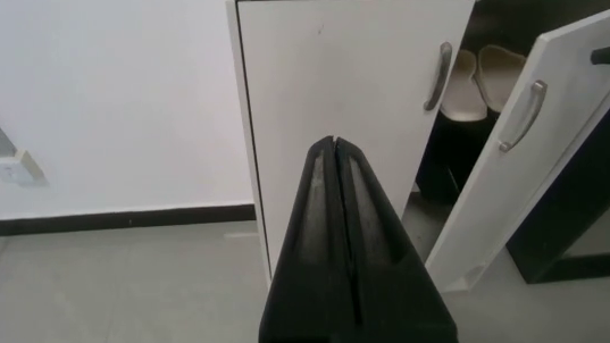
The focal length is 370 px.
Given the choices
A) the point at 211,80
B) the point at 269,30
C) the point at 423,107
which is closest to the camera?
the point at 269,30

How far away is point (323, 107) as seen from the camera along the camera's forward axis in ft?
1.397

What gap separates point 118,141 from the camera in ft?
2.527

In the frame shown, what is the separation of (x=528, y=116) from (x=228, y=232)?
760 millimetres

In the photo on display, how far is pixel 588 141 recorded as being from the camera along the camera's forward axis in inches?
26.68

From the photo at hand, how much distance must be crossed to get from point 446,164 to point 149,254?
72.8 centimetres

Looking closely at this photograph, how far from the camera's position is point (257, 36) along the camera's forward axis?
354 mm

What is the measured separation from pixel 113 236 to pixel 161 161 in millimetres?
292

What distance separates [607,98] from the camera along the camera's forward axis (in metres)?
0.471

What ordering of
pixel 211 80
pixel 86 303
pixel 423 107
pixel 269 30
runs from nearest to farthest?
pixel 269 30 → pixel 423 107 → pixel 211 80 → pixel 86 303

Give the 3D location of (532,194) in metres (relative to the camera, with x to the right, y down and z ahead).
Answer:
(0.375, 0.038, 0.617)

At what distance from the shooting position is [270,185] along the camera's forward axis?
1.695 feet

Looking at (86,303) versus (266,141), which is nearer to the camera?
(266,141)

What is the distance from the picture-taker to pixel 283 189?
1.719ft

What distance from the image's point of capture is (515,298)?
2.907 feet

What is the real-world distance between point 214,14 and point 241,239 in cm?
56.0

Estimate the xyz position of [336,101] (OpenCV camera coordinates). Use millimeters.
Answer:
(35, -80, 422)

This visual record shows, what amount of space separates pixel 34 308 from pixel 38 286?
2.07 inches

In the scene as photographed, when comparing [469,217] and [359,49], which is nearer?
[359,49]

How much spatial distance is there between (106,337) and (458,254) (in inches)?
29.32

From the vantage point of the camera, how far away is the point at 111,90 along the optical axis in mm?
685

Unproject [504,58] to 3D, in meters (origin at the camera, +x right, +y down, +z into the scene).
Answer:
(0.300, -0.171, 0.559)

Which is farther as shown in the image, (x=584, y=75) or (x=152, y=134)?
(x=152, y=134)
